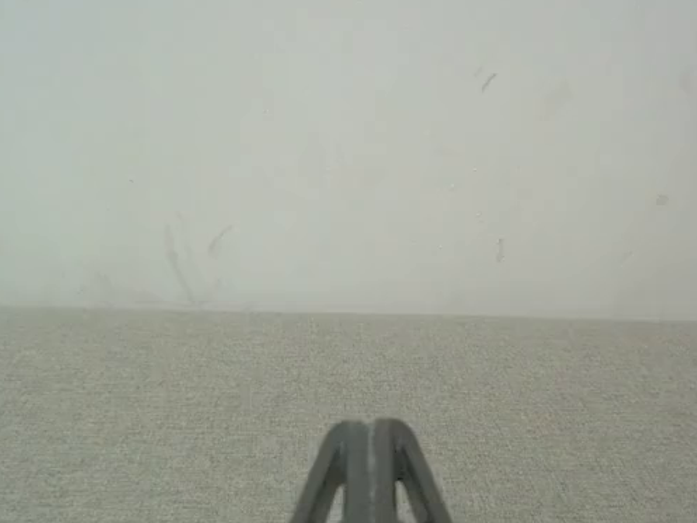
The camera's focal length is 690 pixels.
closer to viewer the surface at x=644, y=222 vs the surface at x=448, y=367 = surface at x=448, y=367
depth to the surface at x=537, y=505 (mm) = 253
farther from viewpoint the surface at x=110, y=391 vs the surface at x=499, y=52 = surface at x=499, y=52
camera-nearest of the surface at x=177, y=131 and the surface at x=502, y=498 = surface at x=502, y=498
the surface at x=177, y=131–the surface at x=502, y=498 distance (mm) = 369
